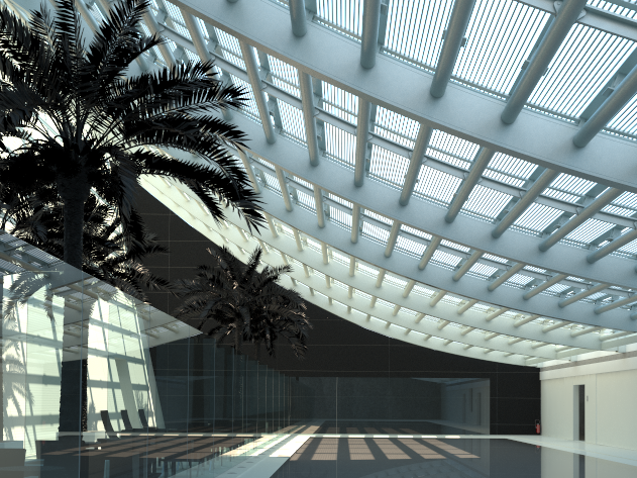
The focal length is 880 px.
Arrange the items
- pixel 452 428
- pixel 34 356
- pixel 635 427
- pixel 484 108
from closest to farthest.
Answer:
pixel 34 356
pixel 484 108
pixel 635 427
pixel 452 428

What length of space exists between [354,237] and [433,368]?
20.1m

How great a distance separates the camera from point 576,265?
17157mm

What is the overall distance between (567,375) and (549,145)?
87.5 ft

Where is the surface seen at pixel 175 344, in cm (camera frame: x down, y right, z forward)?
(152, -207, 1272)

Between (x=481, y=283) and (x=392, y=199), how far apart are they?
6.70m

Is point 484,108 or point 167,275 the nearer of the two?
point 484,108

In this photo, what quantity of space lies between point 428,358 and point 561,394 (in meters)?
6.89

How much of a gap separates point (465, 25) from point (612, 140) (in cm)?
303

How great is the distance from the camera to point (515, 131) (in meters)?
11.4

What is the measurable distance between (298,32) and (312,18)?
0.46 meters

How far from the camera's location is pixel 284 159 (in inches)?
696

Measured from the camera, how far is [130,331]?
33.1 ft

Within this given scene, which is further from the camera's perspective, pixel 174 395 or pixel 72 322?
pixel 174 395

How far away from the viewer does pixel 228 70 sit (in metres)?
15.0

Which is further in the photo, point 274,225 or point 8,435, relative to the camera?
point 274,225

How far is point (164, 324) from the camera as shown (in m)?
12.0

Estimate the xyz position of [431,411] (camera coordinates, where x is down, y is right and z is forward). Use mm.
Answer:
(7904, 5203, 39700)

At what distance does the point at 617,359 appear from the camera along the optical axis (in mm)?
29580

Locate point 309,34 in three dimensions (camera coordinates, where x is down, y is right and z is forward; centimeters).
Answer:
(-254, -11, 1168)

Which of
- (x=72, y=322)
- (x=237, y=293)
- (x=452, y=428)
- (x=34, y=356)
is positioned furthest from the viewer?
(x=237, y=293)

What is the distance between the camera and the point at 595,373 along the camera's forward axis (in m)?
32.1

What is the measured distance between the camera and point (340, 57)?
457 inches
